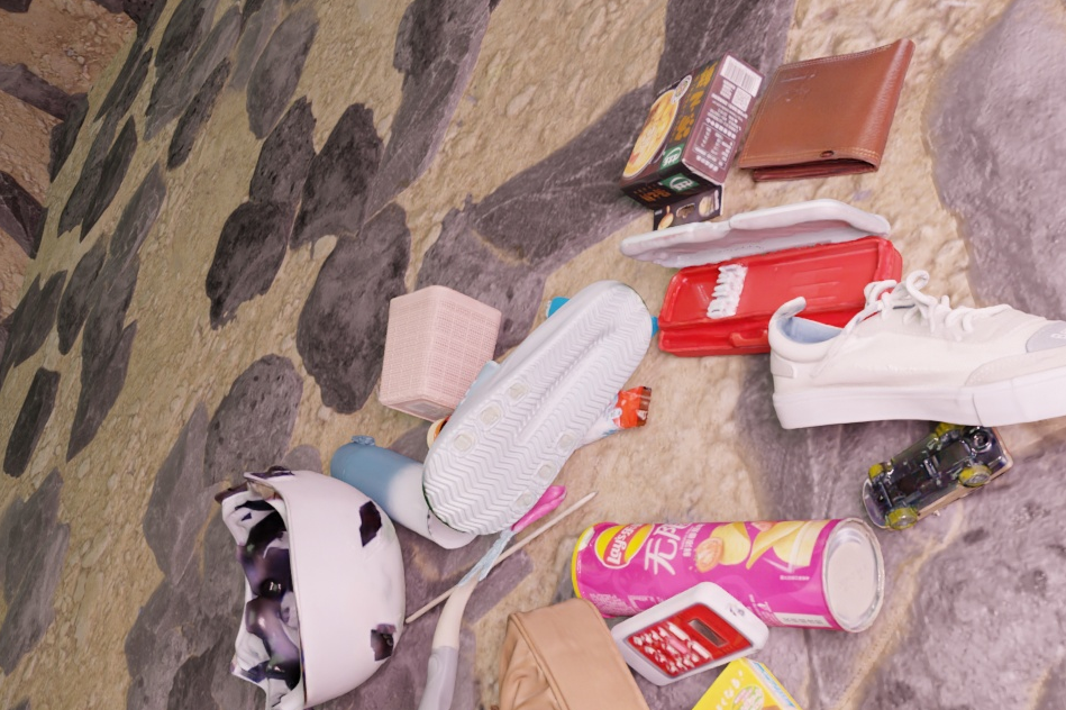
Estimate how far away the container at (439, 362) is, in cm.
103.0
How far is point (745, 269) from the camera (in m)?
0.704
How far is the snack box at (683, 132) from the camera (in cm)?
86.7
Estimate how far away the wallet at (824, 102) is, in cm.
79.6
